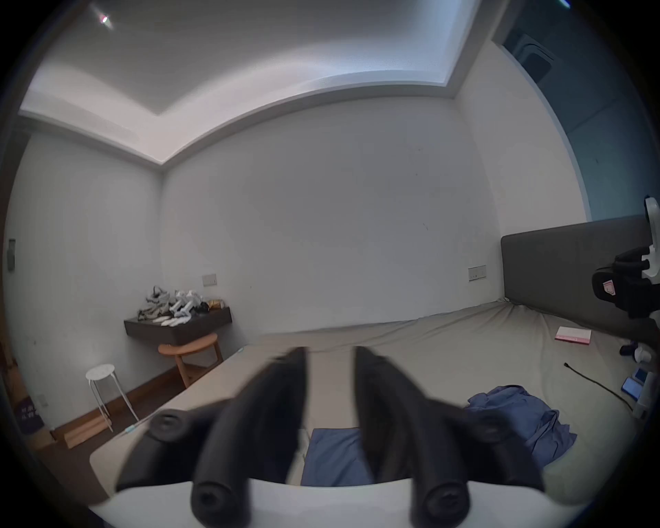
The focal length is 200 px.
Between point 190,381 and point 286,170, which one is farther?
point 286,170

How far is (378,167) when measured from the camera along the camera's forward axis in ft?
4.238

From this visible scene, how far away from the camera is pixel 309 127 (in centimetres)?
135.4

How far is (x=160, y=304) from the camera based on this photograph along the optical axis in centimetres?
125.8

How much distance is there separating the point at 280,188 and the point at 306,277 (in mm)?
714

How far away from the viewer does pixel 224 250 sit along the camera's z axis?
4.866ft

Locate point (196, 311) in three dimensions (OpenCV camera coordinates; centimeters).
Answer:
(-100.6, 35.3, 121.6)

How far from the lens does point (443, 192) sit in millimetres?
1228

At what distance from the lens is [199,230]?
151.6 centimetres

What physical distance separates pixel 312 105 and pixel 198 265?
5.775 feet

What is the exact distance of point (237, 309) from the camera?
1486 millimetres

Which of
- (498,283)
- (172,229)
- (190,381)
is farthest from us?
(172,229)

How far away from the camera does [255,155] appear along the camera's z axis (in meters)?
1.424

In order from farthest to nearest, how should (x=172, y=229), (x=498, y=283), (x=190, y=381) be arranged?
(x=172, y=229), (x=498, y=283), (x=190, y=381)

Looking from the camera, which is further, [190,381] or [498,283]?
[498,283]

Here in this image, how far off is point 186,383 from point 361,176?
1809mm

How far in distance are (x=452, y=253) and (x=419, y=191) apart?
510mm

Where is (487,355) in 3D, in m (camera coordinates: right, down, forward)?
(0.682, 0.393, 0.604)

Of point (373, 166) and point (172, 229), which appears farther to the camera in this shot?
point (172, 229)

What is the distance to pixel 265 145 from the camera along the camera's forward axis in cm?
141.0

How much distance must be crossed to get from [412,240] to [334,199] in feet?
2.041

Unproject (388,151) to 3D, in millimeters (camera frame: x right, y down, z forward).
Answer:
(445, -861, 1276)

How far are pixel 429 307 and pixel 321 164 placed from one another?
1.316 meters
